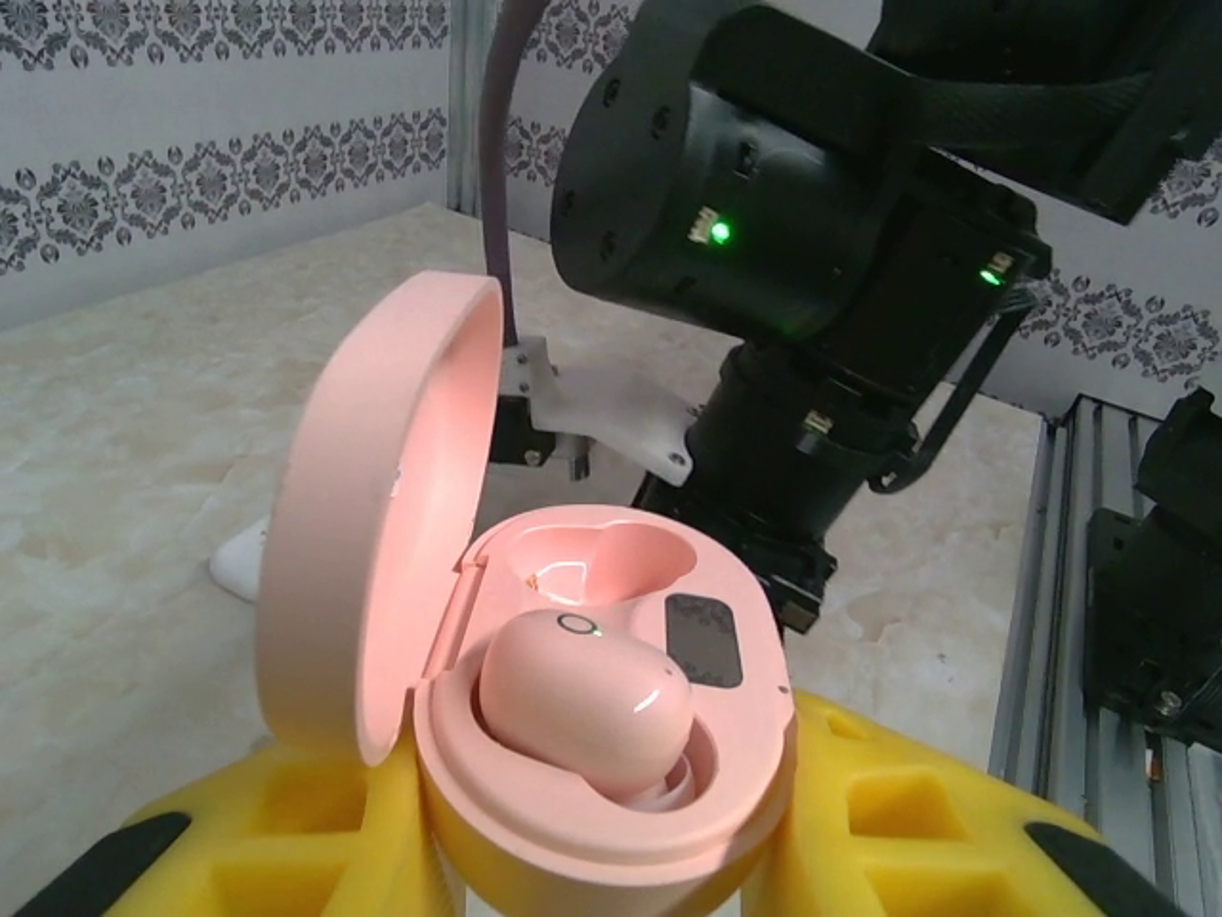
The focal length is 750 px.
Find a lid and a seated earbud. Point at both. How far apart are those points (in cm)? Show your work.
Lid: at (371, 530), depth ≈ 5.2 cm
Seated earbud: at (583, 698), depth ≈ 6.8 cm
Gap in the image plane ≈ 2.2 cm
Depth gap = 6.8 - 5.2 = 1.6 cm
Straight-line distance = √(gap in the image plane² + depth gap²) = √(2.2² + 1.6²) = 2.7 cm
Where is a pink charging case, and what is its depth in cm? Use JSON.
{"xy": [417, 631], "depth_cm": 8.0}
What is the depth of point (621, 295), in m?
0.167
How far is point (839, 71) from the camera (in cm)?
15.3
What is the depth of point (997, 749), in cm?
37.2
